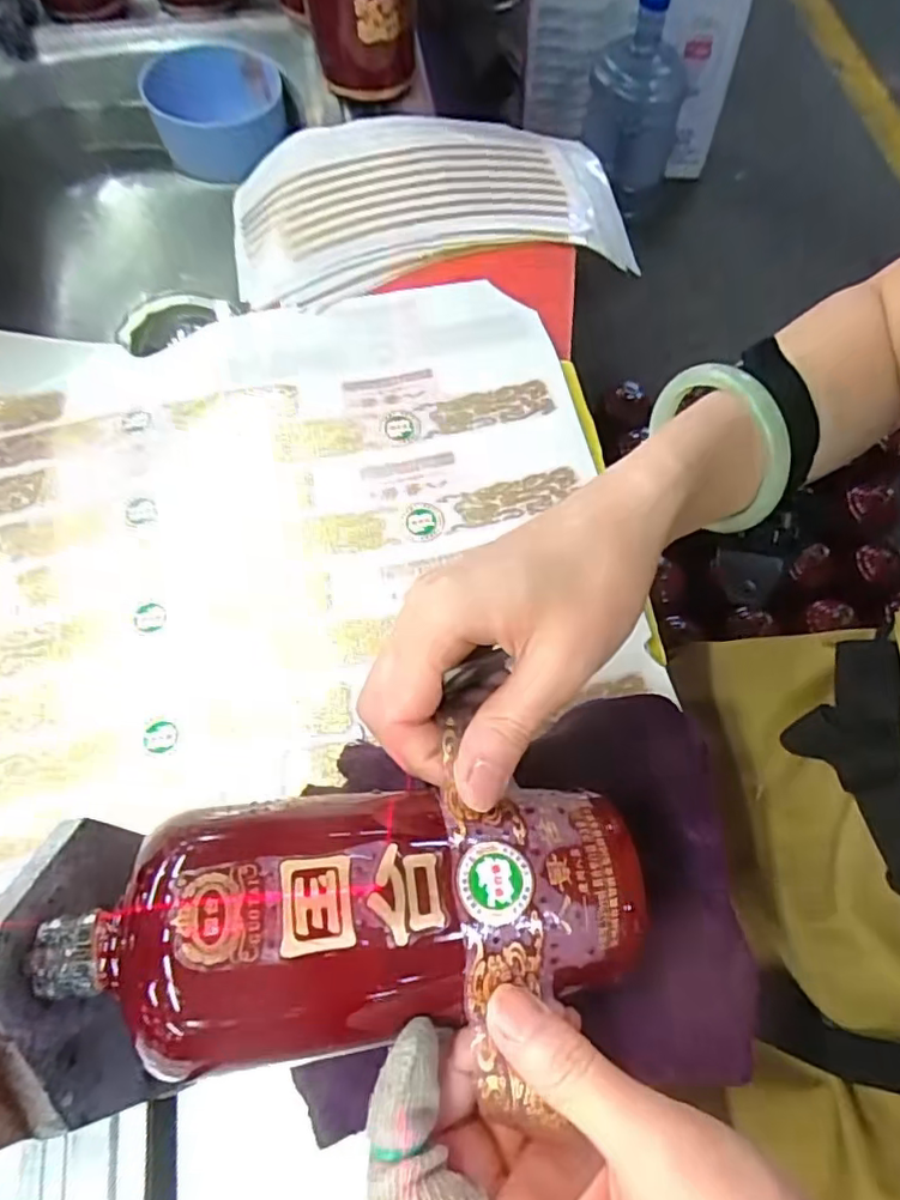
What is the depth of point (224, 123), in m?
0.550
